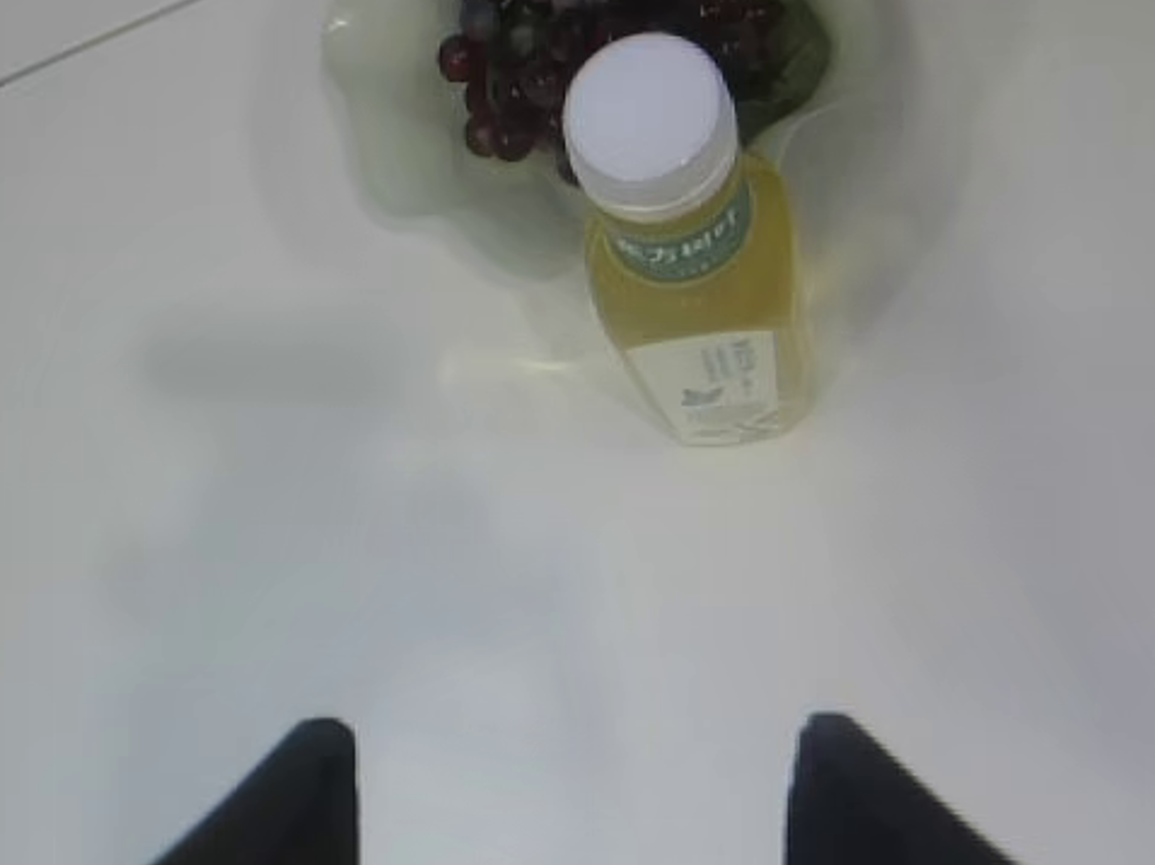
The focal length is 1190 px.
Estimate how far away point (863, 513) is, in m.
0.446
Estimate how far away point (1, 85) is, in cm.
60.2
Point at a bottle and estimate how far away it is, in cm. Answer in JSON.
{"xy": [687, 257], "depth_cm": 31.4}
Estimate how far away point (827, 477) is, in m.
0.453
